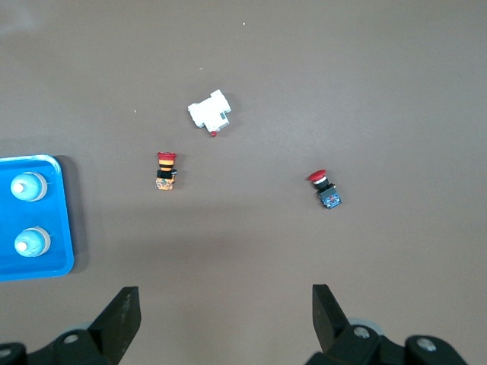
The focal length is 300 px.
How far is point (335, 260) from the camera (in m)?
0.65
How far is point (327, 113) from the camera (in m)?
0.62
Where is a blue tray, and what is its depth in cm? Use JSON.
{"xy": [46, 213], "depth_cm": 64.9}
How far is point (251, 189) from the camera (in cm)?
63.7
